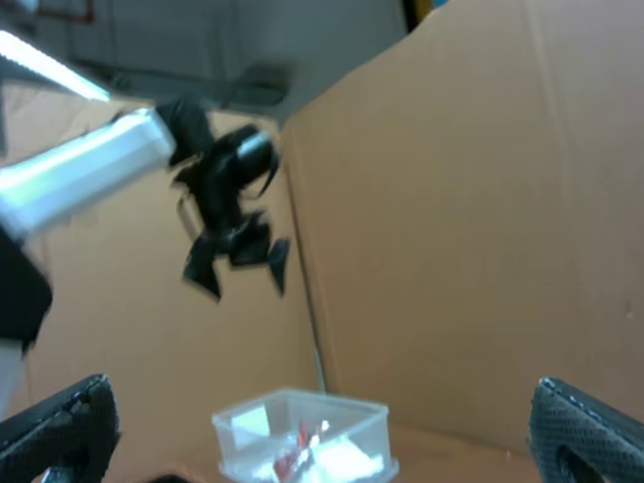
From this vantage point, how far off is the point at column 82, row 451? about 82 mm
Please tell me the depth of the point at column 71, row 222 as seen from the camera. about 921 mm
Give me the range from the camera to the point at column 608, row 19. about 548 mm
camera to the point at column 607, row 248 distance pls about 574 mm
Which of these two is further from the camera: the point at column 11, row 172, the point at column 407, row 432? the point at column 407, row 432
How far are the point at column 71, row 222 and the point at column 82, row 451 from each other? about 973 mm
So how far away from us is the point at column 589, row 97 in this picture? about 572 mm
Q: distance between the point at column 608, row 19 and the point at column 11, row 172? about 699 mm
